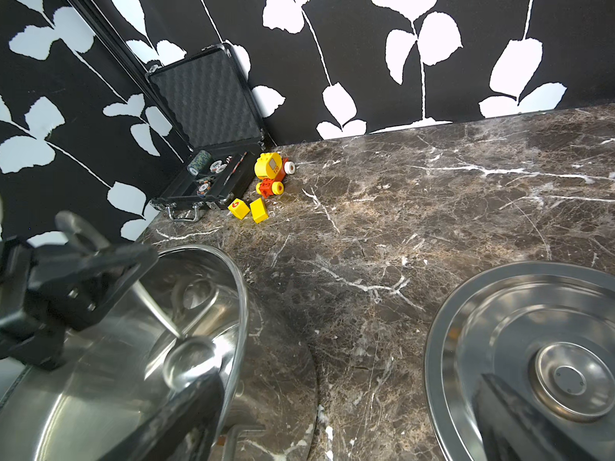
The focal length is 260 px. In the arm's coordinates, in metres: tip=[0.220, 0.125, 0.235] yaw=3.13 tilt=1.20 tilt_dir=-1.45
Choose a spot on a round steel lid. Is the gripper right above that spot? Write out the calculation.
Round steel lid: pixel (605, 357)
Spot straight below the gripper: (417, 443)
Gap right in the image ≈ 0.181 m
Gap up in the image ≈ 0.054 m
Image right, in the arm's axes = (cos(yaw), sin(yaw)) = (cos(3.13), sin(3.13)) = (-1.000, 0.012)
Image up, in the arm's axes = (-sin(yaw), cos(yaw)) = (-0.012, -1.000)
Move = gap right * image right + gap up * image up = 0.181 * (-1.000, 0.012) + 0.054 * (-0.012, -1.000) = (-0.182, -0.052) m
Target = tip + move = (0.220, 0.125) + (-0.182, -0.052) = (0.038, 0.073) m
Distance to move = sqrt((-0.182)^2 + (-0.052)^2) = 0.189 m
Lined up (within 0.02 m)? 0.189 >= 0.02, so no
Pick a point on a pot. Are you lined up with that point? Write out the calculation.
Pot: pixel (69, 412)
Spot straight below the gripper: (417, 443)
Gap right in the image ≈ -0.322 m
Gap up in the image ≈ 0.019 m
Image right, in the arm's axes = (cos(yaw), sin(yaw)) = (cos(3.13), sin(3.13)) = (-1.000, 0.012)
Image up, in the arm's axes = (-sin(yaw), cos(yaw)) = (-0.012, -1.000)
Move = gap right * image right + gap up * image up = -0.322 * (-1.000, 0.012) + 0.019 * (-0.012, -1.000) = (0.322, -0.023) m
Target = tip + move = (0.220, 0.125) + (0.322, -0.023) = (0.542, 0.102) m
Distance to move = sqrt(0.322^2 + (-0.023)^2) = 0.323 m
Lined up (within 0.02 m)? 0.323 >= 0.02, so no
